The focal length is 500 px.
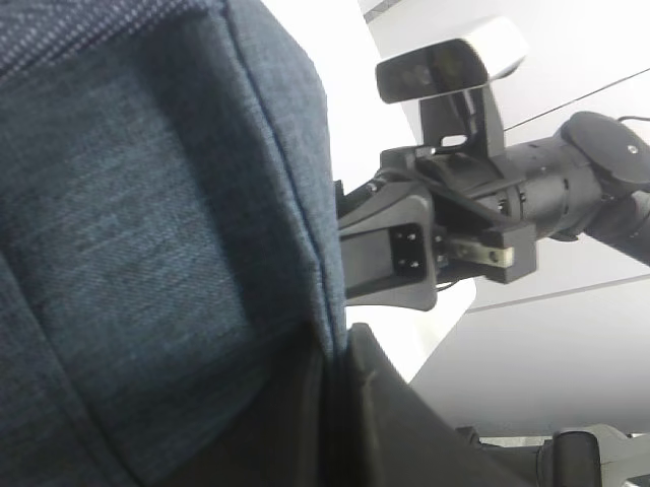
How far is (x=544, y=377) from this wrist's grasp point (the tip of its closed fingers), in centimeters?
99.7

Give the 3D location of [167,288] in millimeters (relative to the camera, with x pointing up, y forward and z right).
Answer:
(-11, 91, -29)

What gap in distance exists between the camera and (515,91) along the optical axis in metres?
0.834

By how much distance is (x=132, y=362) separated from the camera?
0.302 ft

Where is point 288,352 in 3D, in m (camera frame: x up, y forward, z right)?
(-0.026, 0.103, -0.007)

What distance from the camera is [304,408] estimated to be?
0.080 metres

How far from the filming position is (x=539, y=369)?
0.979 meters

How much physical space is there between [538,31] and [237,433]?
0.848 metres

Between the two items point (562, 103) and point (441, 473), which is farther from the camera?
point (562, 103)

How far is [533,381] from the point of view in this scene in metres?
1.000

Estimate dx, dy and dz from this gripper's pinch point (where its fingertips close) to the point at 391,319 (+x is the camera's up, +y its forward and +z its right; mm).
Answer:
(-79, 477, 77)

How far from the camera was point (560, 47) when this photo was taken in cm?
77.4

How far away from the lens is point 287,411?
79 millimetres

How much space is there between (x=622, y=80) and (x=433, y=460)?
85.4 cm

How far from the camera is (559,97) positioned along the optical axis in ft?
2.653

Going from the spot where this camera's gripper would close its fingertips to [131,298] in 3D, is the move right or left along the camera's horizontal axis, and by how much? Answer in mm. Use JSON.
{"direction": "left", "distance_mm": 36}

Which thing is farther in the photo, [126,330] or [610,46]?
[610,46]

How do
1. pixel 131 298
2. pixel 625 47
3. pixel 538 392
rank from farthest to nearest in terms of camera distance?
pixel 538 392 → pixel 625 47 → pixel 131 298

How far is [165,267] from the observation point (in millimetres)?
90

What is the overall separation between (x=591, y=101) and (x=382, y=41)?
35.4 cm

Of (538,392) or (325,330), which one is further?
(538,392)

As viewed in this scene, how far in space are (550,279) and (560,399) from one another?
277mm

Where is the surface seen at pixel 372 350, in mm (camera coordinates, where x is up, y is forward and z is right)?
(-25, 100, 9)

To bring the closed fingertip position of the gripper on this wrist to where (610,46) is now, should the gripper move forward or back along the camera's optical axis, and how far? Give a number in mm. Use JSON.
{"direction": "forward", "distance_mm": 621}

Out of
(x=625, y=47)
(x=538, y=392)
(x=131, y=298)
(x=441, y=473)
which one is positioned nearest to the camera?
(x=441, y=473)

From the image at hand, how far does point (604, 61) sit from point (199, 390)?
0.840m

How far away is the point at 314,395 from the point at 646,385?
1014mm
